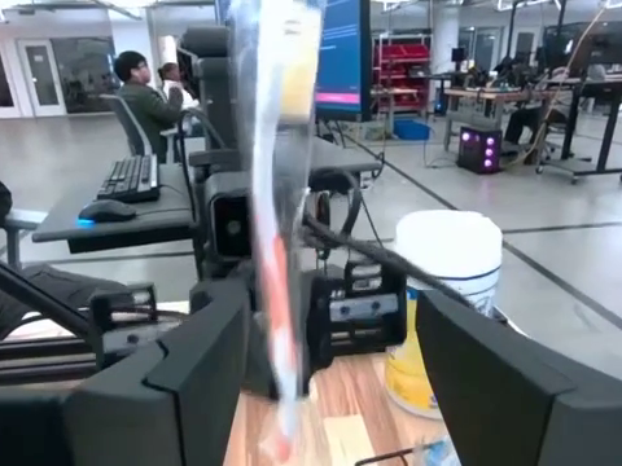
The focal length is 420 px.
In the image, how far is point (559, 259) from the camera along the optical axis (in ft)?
9.499

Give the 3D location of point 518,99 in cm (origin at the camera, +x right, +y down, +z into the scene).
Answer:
(231.4, -149.7, 477.1)

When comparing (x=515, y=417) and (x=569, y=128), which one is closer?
(x=515, y=417)

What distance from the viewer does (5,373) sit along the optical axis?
20.38 inches

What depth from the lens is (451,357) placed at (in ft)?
0.283

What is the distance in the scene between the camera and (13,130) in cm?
500.1

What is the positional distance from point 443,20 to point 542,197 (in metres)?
2.432

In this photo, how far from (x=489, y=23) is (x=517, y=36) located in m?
0.367

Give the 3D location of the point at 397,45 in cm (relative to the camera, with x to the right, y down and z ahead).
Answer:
(103.9, -227.5, 514.0)

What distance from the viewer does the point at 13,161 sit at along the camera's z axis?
405.5 centimetres

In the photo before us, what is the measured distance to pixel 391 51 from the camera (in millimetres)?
5159

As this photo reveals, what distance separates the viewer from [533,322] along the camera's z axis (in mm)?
2216

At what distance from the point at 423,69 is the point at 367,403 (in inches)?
212.54

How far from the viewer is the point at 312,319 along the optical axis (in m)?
0.234

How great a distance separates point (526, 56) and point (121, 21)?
4.523 m

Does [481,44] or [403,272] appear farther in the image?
[481,44]

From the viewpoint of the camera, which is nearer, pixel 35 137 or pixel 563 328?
pixel 563 328
